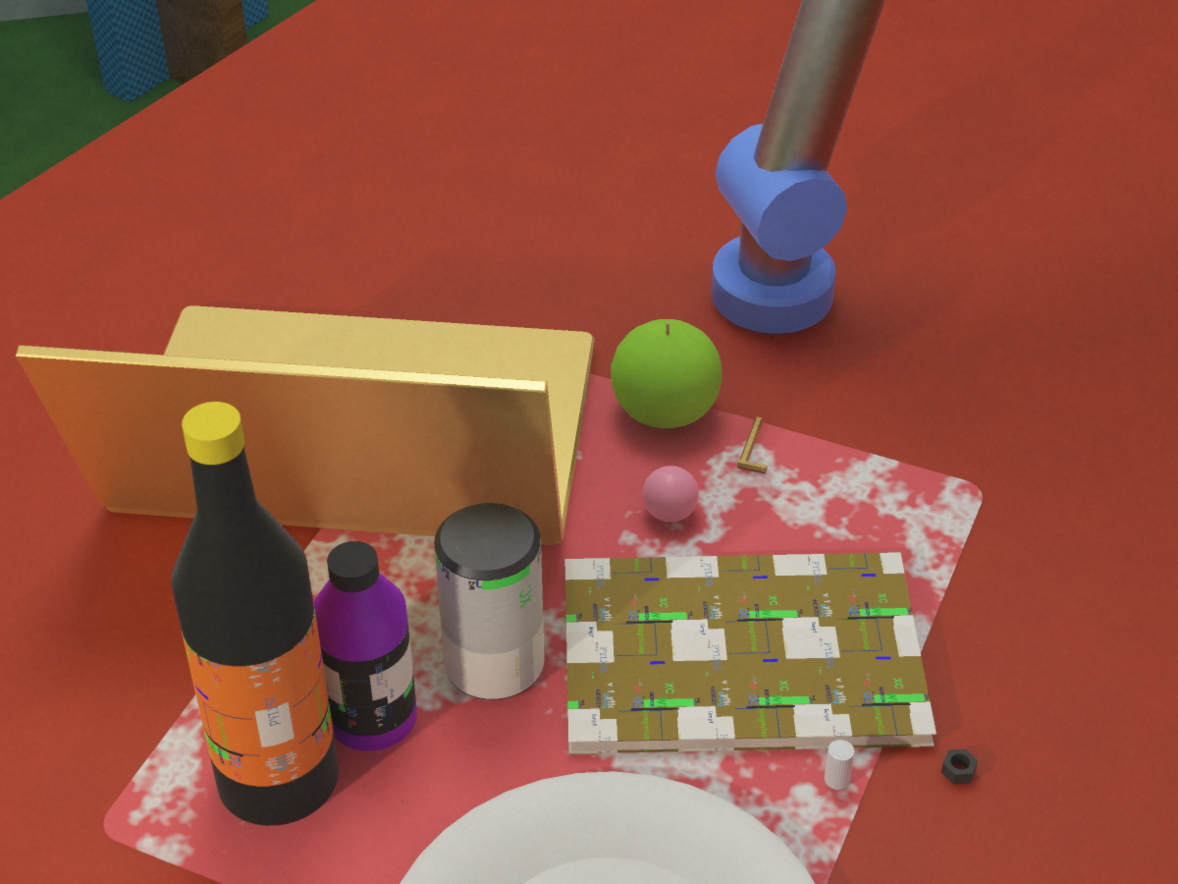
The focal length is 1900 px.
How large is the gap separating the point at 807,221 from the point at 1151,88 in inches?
19.97

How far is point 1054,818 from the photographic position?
116.8 cm

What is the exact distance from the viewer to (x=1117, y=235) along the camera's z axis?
1602mm

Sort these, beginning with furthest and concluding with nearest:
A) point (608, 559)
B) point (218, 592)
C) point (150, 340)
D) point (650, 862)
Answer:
point (150, 340)
point (608, 559)
point (650, 862)
point (218, 592)

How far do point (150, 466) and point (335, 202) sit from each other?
0.419m

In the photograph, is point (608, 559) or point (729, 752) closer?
point (729, 752)

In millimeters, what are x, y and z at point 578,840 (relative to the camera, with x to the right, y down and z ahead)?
(-6, 240, 1147)

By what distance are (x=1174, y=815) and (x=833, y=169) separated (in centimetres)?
70.3

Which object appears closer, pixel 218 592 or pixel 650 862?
pixel 218 592

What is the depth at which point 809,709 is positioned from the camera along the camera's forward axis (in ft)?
3.981

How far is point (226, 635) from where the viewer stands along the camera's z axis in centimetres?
104.5

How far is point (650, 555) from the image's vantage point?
4.365 ft

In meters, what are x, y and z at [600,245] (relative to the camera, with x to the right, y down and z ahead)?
(0.009, -0.165, 1.594)

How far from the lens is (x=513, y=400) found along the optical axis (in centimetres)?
116.5

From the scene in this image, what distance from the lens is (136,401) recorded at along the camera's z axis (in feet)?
3.985

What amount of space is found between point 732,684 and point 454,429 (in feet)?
0.800

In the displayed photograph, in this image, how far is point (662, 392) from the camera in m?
1.375
